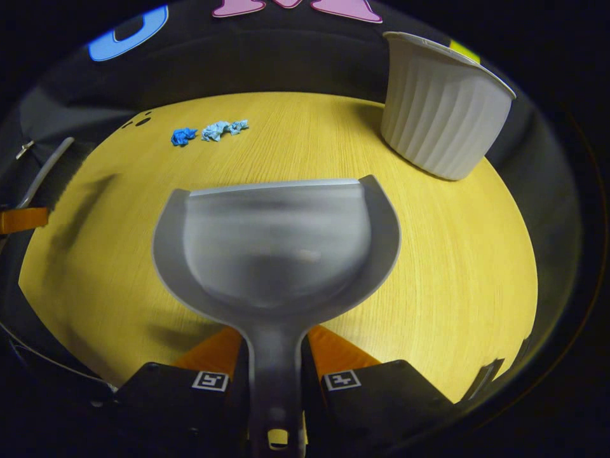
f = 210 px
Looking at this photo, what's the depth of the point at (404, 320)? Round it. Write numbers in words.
Six inches.
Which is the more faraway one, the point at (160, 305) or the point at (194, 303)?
The point at (160, 305).
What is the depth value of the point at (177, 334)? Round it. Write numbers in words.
Five inches.
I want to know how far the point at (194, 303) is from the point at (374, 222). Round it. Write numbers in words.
Six inches.
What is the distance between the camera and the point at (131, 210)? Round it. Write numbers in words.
Eight inches.
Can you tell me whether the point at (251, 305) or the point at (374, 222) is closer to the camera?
The point at (251, 305).
